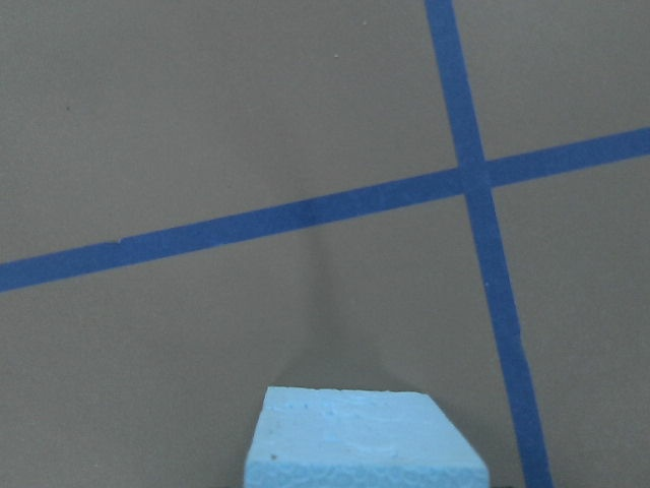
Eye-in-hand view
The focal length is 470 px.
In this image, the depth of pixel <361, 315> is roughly 173 mm.
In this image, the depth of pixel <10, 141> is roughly 171 mm.
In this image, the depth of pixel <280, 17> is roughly 171 mm.
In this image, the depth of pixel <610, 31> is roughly 173 mm.
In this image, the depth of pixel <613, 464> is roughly 175 mm.
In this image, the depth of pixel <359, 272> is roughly 173 mm.
